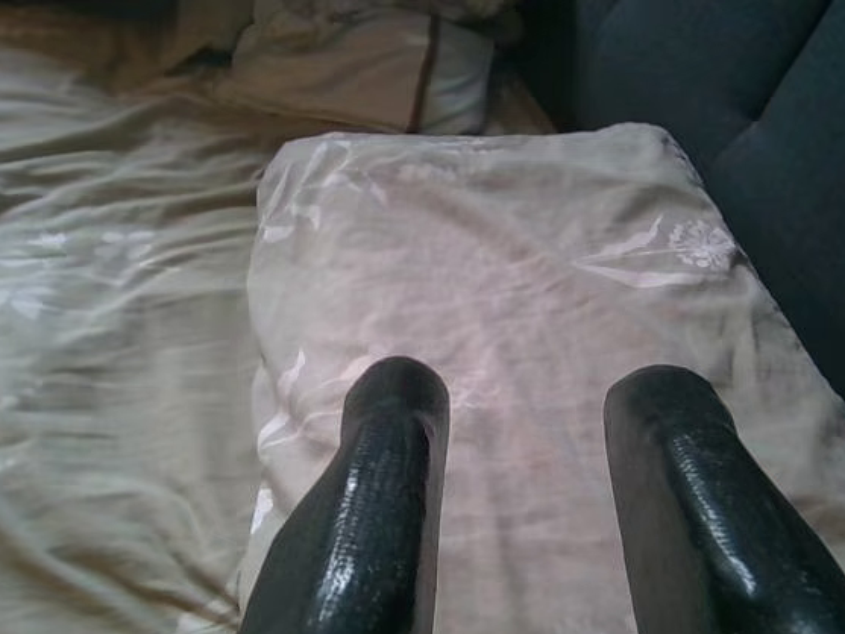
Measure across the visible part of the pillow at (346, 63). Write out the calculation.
True size ~ 28.5 cm
Endpoints: (237, 49), (486, 82)
Apparent size = sqrt((486 - 237)**2 + (82 - 49)**2) = 251 px
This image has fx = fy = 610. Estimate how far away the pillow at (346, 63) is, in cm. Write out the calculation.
Depth = focal length * true size / apparent size = 610 * 28.5 / 251 = 69.3 cm
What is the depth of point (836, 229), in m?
0.456
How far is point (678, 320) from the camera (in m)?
0.418
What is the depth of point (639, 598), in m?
0.088
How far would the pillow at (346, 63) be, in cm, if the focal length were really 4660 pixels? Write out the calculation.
Depth = focal length * true size / apparent size = 4660 * 28.5 / 251 = 529.1 cm
